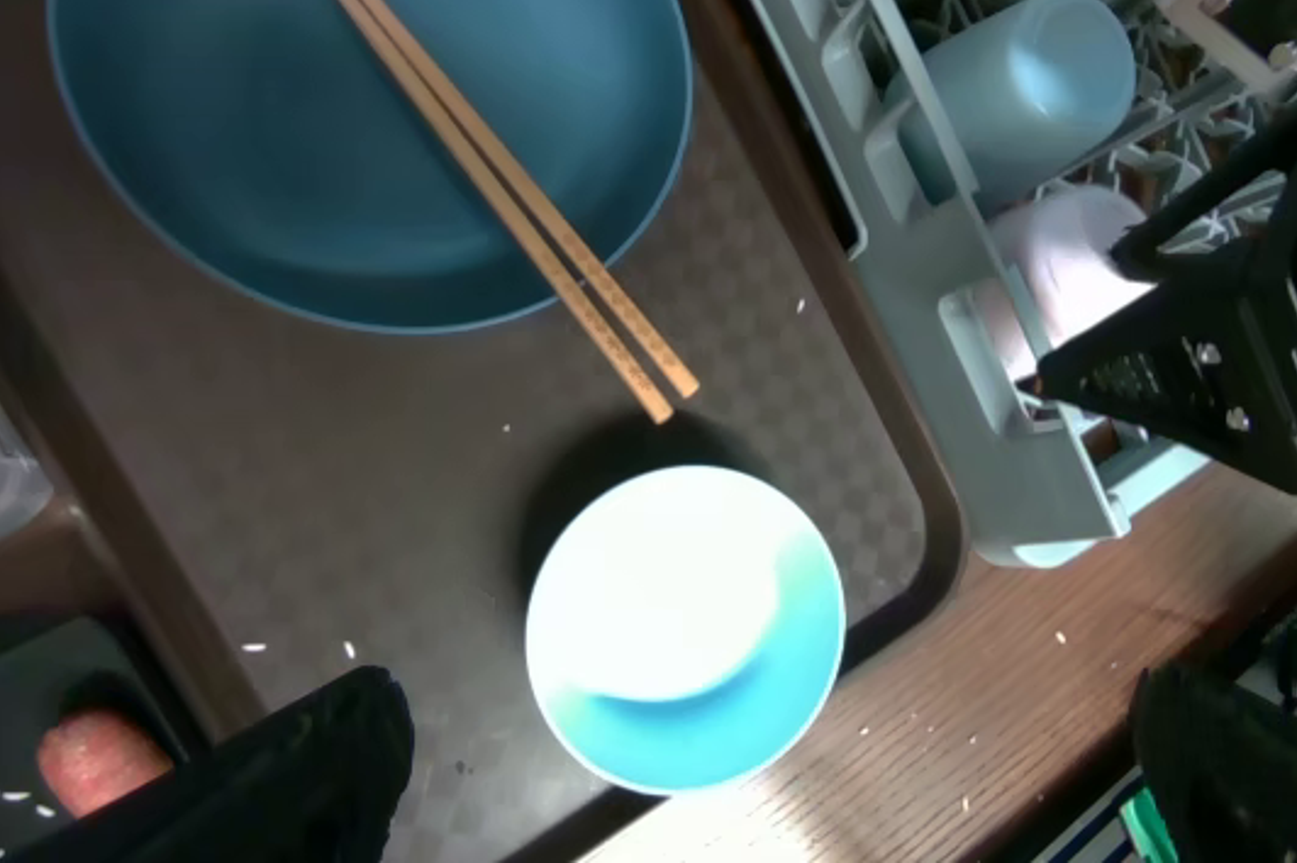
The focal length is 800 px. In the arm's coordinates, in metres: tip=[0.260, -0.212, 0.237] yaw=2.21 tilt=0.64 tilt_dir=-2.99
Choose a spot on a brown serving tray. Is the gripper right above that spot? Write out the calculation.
Brown serving tray: pixel (330, 476)
Going straight down, the gripper lands at: (574, 568)
Offset right in the image ≈ -0.089 m
Offset up in the image ≈ 0.033 m
Image right, in the arm's axes = (cos(yaw), sin(yaw)) = (cos(2.21), sin(2.21)) = (-0.597, 0.803)
Image up, in the arm's axes = (-sin(yaw), cos(yaw)) = (-0.803, -0.597)
Move = offset right * image right + offset up * image up = -0.089 * (-0.597, 0.803) + 0.033 * (-0.803, -0.597) = (0.027, -0.091) m
Goal = tip + move = (0.260, -0.212) + (0.027, -0.091) = (0.287, -0.303) m
Distance to move = sqrt(0.027^2 + (-0.091)^2) = 0.095 m
Lined up (within 0.02 m)? 0.095 >= 0.02, so no
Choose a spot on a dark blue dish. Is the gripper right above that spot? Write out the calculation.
Dark blue dish: pixel (264, 147)
Going straight down, the gripper lands at: (574, 568)
Offset right in the image ≈ -0.118 m
Offset up in the image ≈ 0.156 m
Image right, in the arm's axes = (cos(yaw), sin(yaw)) = (cos(2.21), sin(2.21)) = (-0.597, 0.803)
Image up, in the arm's axes = (-sin(yaw), cos(yaw)) = (-0.803, -0.597)
Move = offset right * image right + offset up * image up = -0.118 * (-0.597, 0.803) + 0.156 * (-0.803, -0.597) = (-0.055, -0.188) m
Goal = tip + move = (0.260, -0.212) + (-0.055, -0.188) = (0.205, -0.400) m
Distance to move = sqrt((-0.055)^2 + (-0.188)^2) = 0.196 m
Lined up (within 0.02 m)? 0.196 >= 0.02, so no
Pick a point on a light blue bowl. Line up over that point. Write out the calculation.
Light blue bowl: pixel (681, 744)
Going straight down, the gripper lands at: (574, 568)
Offset right in the image ≈ 0.046 m
Offset up in the image ≈ -0.071 m
Image right, in the arm's axes = (cos(yaw), sin(yaw)) = (cos(2.21), sin(2.21)) = (-0.597, 0.803)
Image up, in the arm's axes = (-sin(yaw), cos(yaw)) = (-0.803, -0.597)
Move = offset right * image right + offset up * image up = 0.046 * (-0.597, 0.803) + (-0.071) * (-0.803, -0.597) = (0.030, 0.079) m
Goal = tip + move = (0.260, -0.212) + (0.030, 0.079) = (0.290, -0.133) m
Distance to move = sqrt(0.030^2 + 0.079^2) = 0.085 m
Lined up before the move (within 0.02 m)? 0.085 >= 0.02, so no
